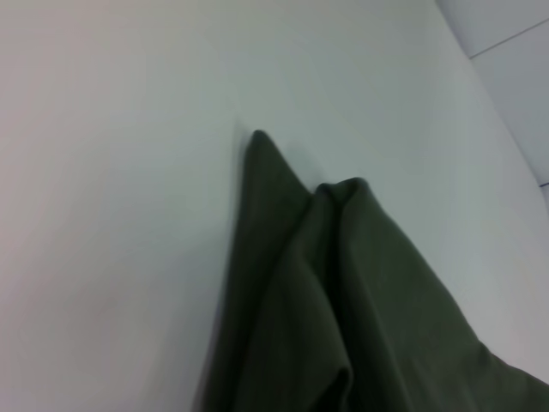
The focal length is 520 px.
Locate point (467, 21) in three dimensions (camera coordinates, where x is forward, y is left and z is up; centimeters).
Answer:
(87.5, -32.9, 31.3)

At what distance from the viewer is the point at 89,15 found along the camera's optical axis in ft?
0.702

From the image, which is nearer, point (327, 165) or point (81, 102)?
point (81, 102)

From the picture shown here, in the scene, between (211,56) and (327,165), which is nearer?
(211,56)

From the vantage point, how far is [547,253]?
93.2 centimetres

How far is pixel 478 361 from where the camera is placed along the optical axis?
41.6 centimetres

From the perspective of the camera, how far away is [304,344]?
0.206 m

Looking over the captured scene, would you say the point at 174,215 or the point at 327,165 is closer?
the point at 174,215

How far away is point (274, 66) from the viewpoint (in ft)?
1.086

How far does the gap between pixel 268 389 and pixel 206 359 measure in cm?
2.7

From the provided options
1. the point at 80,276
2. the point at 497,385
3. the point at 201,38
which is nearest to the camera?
the point at 80,276

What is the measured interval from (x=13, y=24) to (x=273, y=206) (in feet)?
0.461

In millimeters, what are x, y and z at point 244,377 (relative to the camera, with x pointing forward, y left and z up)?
(204, 9, -65)

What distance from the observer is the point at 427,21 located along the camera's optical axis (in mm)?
753

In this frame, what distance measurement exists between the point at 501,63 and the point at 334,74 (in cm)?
64.2

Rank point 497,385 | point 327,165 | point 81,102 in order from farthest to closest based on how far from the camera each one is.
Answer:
1. point 497,385
2. point 327,165
3. point 81,102

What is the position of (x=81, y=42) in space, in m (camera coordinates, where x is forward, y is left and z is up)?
(0.206, 0.073, 0.065)

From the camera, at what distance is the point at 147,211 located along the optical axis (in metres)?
0.204

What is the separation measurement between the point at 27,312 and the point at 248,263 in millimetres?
105

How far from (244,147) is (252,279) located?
7.5cm

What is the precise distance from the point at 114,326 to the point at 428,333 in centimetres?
25.4

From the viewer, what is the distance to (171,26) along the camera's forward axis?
0.844 ft

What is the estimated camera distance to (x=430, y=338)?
0.366 metres
